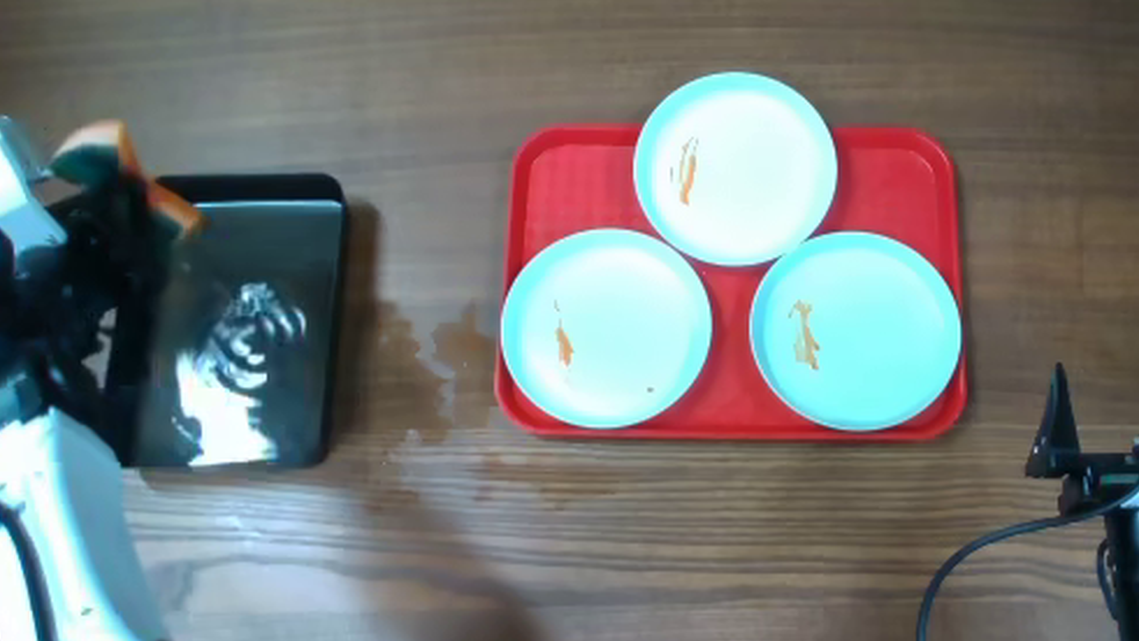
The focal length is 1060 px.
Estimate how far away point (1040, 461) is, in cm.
71.0
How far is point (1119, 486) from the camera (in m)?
0.683
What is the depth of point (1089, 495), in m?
0.690
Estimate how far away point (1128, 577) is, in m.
0.690
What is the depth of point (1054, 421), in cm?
70.8
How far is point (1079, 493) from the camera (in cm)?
69.0
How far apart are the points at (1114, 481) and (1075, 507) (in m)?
0.045
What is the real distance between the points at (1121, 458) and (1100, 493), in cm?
2.7
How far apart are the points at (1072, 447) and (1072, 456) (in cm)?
0.6
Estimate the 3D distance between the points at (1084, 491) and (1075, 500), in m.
0.018
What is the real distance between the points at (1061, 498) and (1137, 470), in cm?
6.4
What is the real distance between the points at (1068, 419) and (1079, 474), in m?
0.038
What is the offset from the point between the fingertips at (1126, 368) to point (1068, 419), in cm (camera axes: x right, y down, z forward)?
-5.4, 3.4, -3.8
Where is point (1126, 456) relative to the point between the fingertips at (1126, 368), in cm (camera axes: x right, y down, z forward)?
-2.2, 5.7, -5.8
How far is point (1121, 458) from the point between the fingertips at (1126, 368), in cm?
8.6
